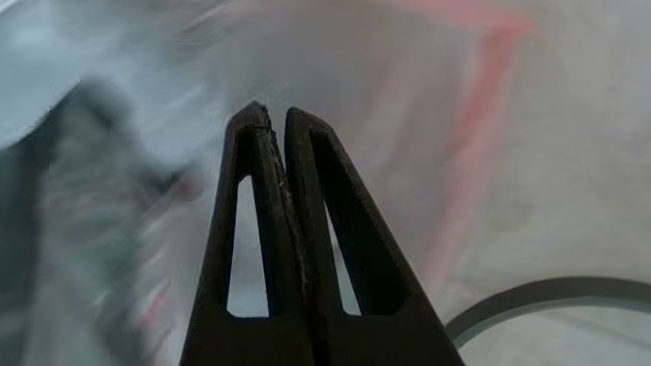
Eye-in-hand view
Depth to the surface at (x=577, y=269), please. Approximately 441 mm
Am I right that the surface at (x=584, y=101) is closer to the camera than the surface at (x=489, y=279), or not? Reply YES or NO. YES
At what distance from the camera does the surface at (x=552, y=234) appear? Approximately 433 mm
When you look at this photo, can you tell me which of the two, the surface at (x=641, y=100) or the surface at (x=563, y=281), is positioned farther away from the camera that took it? The surface at (x=563, y=281)
